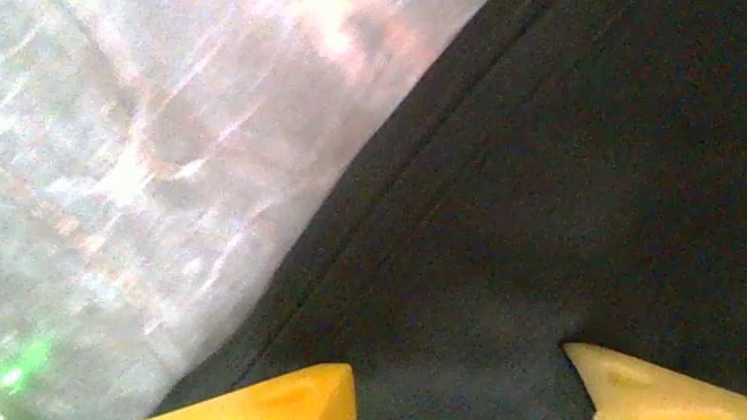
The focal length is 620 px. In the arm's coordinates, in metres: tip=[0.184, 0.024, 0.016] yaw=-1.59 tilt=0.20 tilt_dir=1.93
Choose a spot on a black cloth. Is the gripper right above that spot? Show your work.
Black cloth: pixel (679, 155)
Where the gripper would land: (459, 350)
Gap right in the picture ≈ 0.027 m
Gap up in the picture ≈ 0.038 m
Picture right, in the arm's axes = (cos(yaw), sin(yaw)) = (cos(-1.59), sin(-1.59)) = (-0.019, -1.000)
Picture up, in the arm's axes = (-sin(yaw), cos(yaw)) = (1.000, -0.019)
Move = gap right * picture right + gap up * picture up = 0.027 * (-0.019, -1.000) + 0.038 * (1.000, -0.019) = (0.037, -0.028) m
Target = tip + move = (0.184, 0.024) + (0.037, -0.028) = (0.221, -0.004) m
Length of the move = sqrt(0.037^2 + (-0.028)^2) = 0.046 m
Lined up (within 0.02 m)? 0.046 >= 0.02, so no
